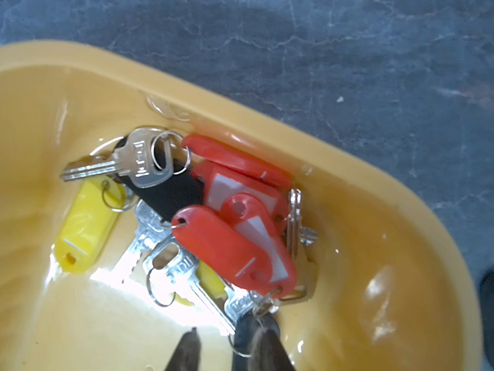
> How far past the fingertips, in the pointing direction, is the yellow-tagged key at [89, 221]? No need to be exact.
2 in
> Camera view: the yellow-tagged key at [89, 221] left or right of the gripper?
left
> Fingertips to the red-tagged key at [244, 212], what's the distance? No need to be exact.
2 in
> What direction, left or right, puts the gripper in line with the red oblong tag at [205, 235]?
left
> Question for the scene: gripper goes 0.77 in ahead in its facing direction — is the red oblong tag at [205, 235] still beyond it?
yes
